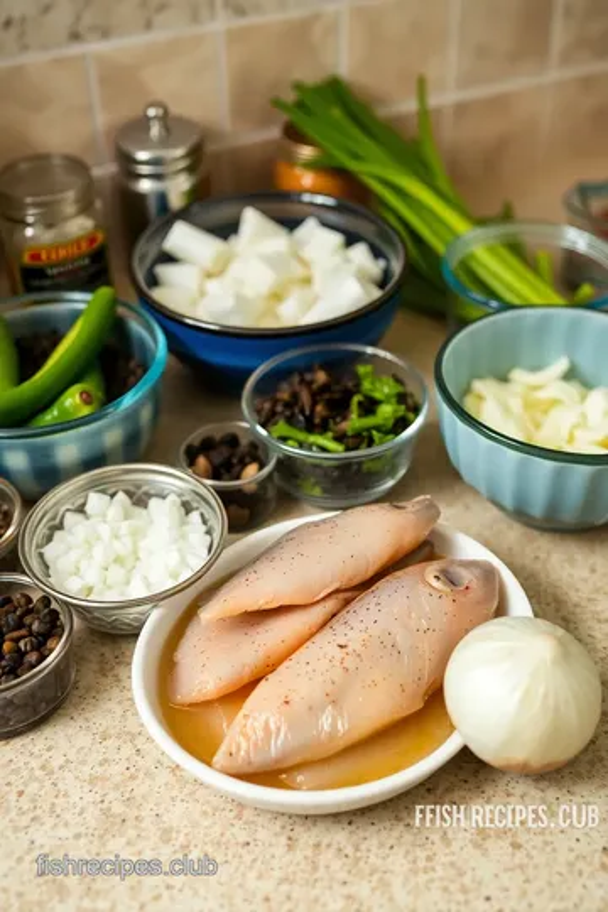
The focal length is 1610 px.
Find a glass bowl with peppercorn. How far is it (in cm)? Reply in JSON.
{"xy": [336, 421], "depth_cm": 106.1}
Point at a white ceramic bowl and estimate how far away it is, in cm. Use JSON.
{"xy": [267, 794], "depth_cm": 85.2}
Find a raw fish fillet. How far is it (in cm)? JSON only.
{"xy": [362, 667], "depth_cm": 89.2}
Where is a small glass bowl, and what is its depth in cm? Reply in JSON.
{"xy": [141, 495], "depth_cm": 103.4}
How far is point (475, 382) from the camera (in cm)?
106.9
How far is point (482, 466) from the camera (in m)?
1.005
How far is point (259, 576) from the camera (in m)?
0.944
